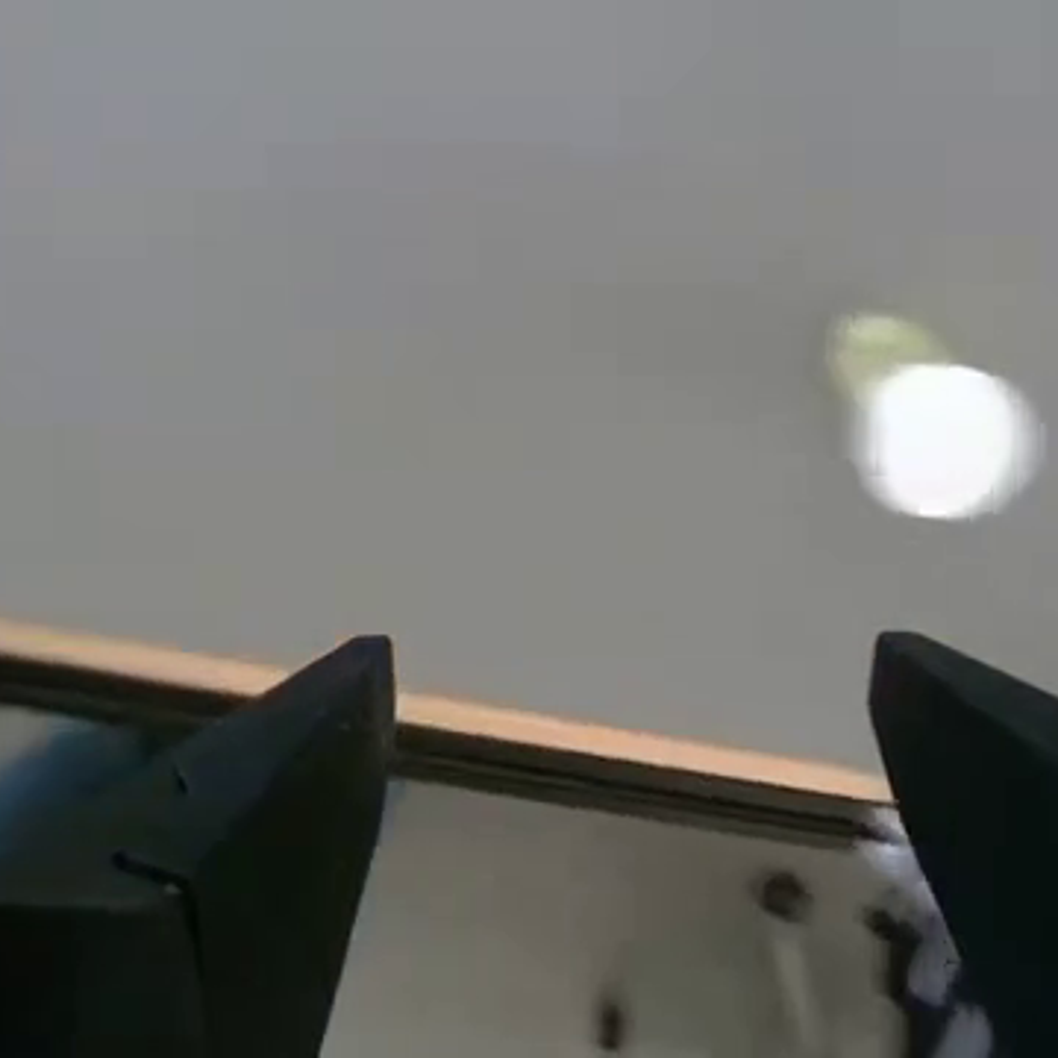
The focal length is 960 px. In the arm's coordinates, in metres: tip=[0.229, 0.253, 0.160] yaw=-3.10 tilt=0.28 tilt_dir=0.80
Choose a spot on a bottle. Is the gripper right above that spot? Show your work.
Bottle: pixel (941, 436)
Spot straight below the gripper: (726, 320)
Error right in the picture ≈ 0.039 m
Error up in the picture ≈ 0.002 m
Picture right, in the arm's axes = (cos(yaw), sin(yaw)) = (cos(-3.10), sin(-3.10)) = (-0.999, -0.042)
Picture up, in the arm's axes = (-sin(yaw), cos(yaw)) = (0.042, -0.999)
Move = error right × picture right + error up × picture up = 0.039 × (-0.999, -0.042) + 0.002 × (0.042, -0.999) = (-0.039, -0.004) m
Target = tip + move = (0.229, 0.253) + (-0.039, -0.004) = (0.190, 0.249) m
Distance to move = √((-0.039)² + (-0.004)²) = 0.039 m
Lined up (within 0.02 m)? 0.039 ≥ 0.02, so no
